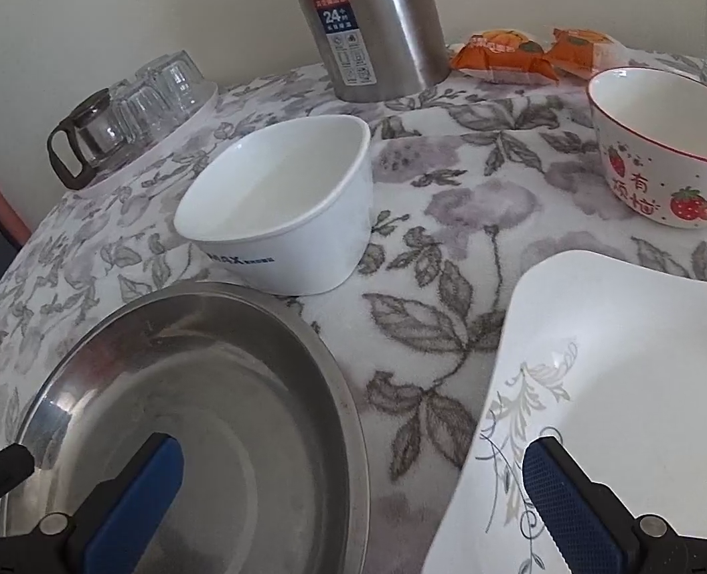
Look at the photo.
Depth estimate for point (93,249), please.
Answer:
about 0.373 m
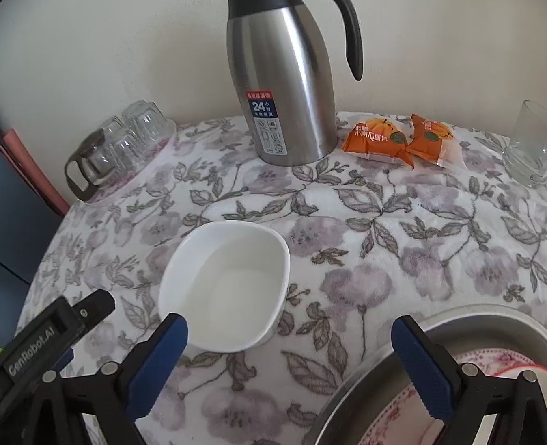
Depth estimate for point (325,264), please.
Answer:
about 0.241 m
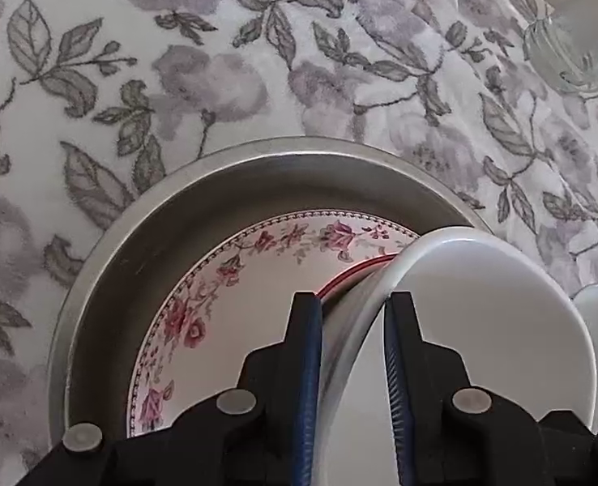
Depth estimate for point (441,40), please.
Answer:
about 0.340 m
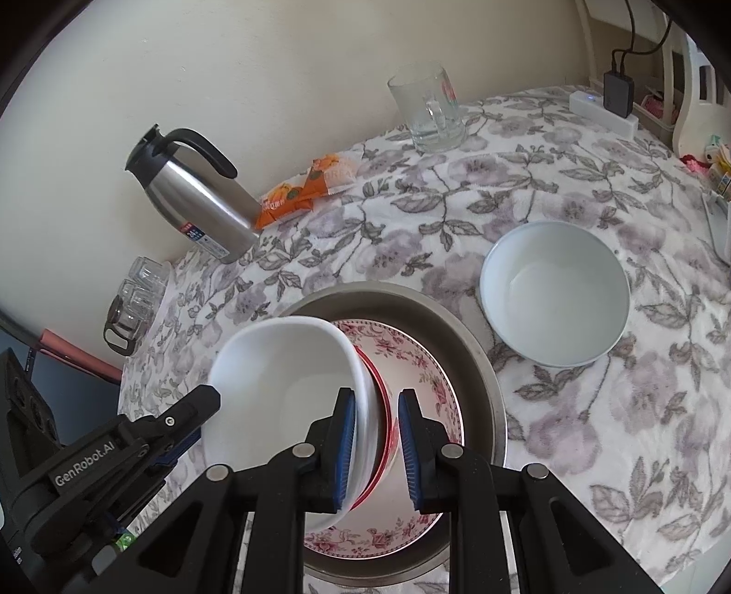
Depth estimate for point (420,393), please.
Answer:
about 0.190 m
